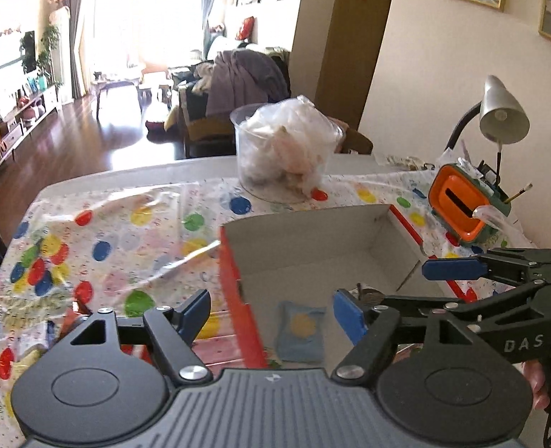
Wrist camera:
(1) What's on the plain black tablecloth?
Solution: The tablecloth is pale with colourful dots, not plain black.
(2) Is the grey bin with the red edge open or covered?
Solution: The grey bin is open at the top.
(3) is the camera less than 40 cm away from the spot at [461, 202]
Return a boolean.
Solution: false
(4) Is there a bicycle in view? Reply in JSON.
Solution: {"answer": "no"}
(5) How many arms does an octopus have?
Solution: An octopus has eight arms.
